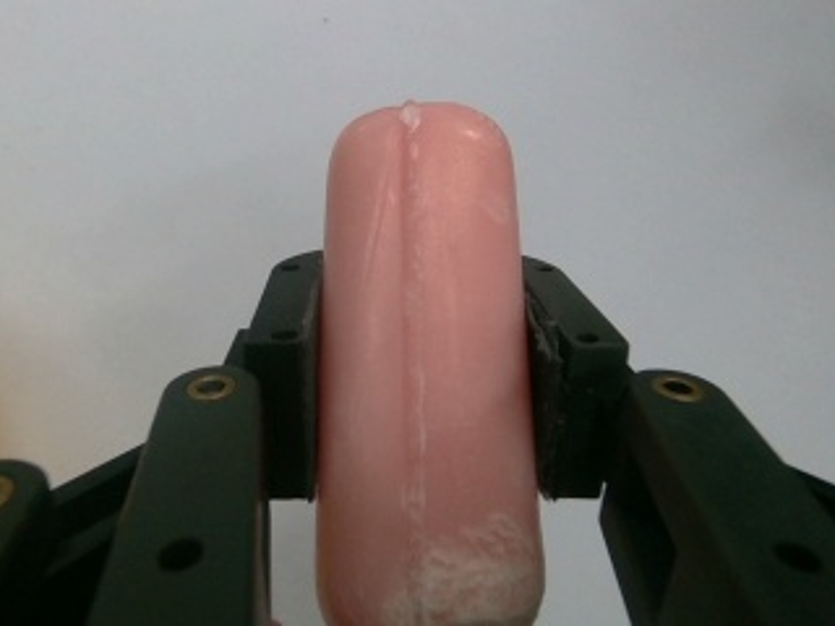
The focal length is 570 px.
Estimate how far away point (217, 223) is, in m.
0.236
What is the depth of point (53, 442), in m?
0.190
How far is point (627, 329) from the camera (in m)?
0.240
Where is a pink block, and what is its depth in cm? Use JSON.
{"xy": [431, 559], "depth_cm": 7.3}
